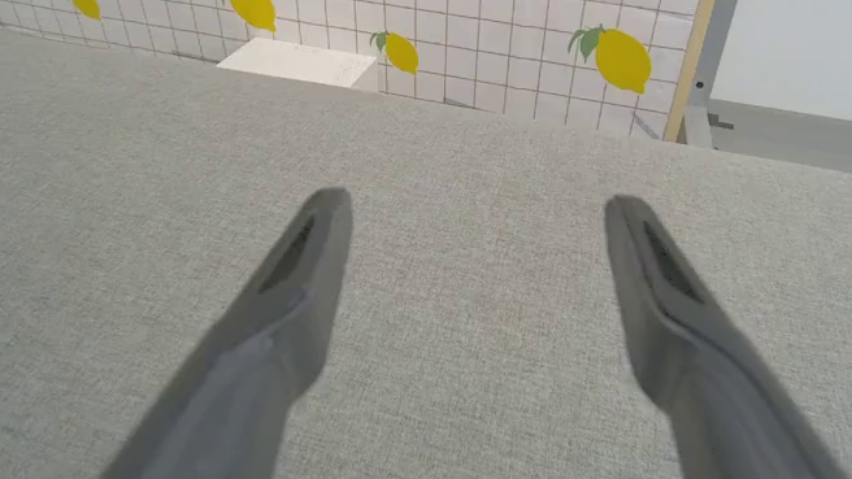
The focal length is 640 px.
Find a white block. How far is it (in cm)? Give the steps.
Location: (301, 60)
Endpoints: (235, 51), (377, 74)
Span in the image = √((377 - 235)² + (74 - 51)²) = 144 px
Actual span ≈ 23.8 cm
Depth = focal length · actual span / span in the image = 640 · 23.8 / 144 = 105.8 cm
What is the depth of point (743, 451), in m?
0.06
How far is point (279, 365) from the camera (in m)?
0.08
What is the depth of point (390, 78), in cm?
103.3
